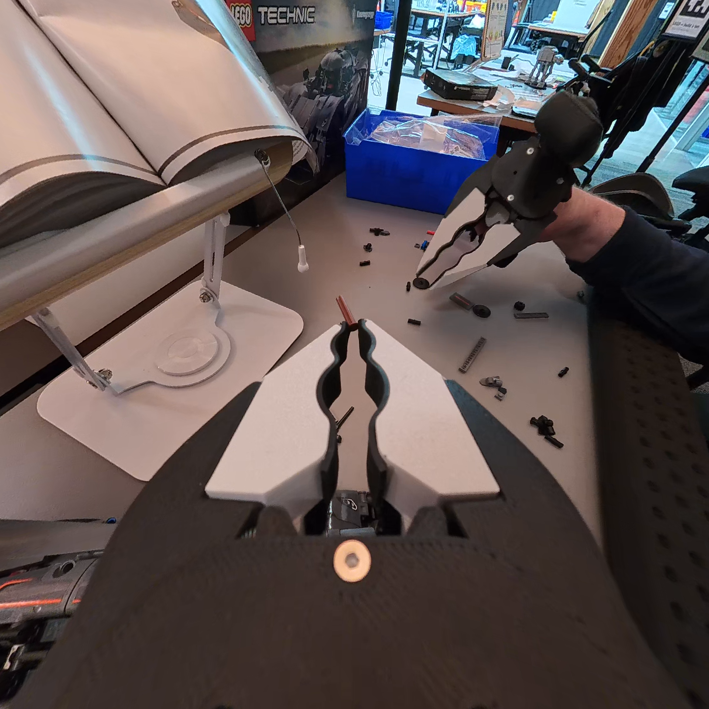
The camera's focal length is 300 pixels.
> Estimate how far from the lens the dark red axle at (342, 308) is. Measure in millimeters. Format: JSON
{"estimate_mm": 159}
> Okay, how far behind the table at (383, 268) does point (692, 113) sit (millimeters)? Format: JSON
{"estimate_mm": 3277}
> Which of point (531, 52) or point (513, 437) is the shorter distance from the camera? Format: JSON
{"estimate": "point (513, 437)"}
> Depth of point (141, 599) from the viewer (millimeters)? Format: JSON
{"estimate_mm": 45}
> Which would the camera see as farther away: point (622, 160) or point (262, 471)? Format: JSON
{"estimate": "point (622, 160)"}
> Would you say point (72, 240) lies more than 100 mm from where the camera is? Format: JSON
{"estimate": true}
